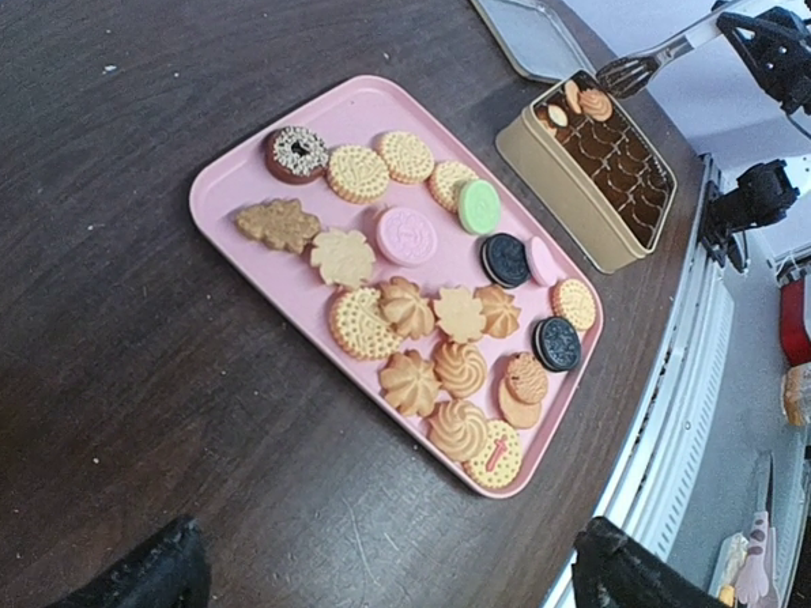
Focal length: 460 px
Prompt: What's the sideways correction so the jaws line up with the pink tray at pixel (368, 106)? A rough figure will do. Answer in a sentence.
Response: It comes to 2 cm left.

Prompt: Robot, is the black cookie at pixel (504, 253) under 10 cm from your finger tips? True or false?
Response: False

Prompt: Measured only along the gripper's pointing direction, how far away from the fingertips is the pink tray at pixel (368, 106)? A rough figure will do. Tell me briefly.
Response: Roughly 34 cm.

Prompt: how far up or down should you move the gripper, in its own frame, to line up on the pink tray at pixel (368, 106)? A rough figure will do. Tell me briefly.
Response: Just 10 cm up.

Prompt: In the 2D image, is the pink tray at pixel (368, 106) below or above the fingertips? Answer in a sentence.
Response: In the 2D image, the pink tray at pixel (368, 106) is above the fingertips.

